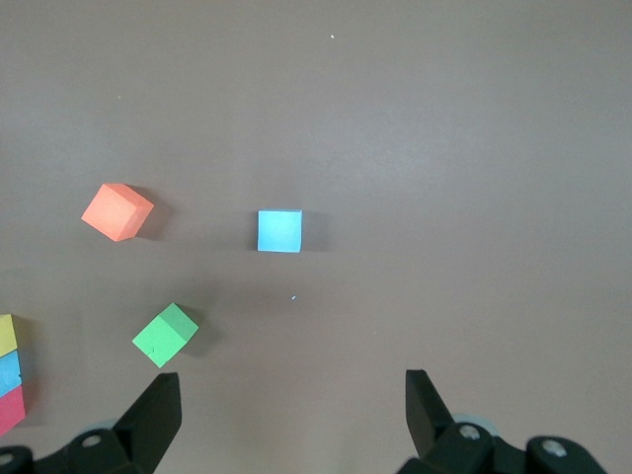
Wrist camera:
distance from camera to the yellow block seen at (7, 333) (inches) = 24.1
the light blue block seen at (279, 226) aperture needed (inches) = 2.4
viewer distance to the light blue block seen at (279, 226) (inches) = 21.7
